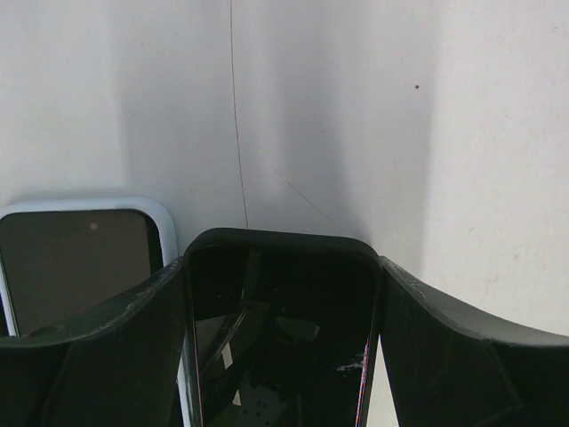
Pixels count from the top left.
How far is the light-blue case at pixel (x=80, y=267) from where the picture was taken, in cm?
14.0
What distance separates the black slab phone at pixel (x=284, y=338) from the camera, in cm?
13.8
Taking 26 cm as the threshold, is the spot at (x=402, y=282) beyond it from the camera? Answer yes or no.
no
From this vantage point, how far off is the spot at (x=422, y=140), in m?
0.140
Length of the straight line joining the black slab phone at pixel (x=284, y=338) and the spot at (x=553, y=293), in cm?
12.4
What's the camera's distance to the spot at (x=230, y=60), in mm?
132
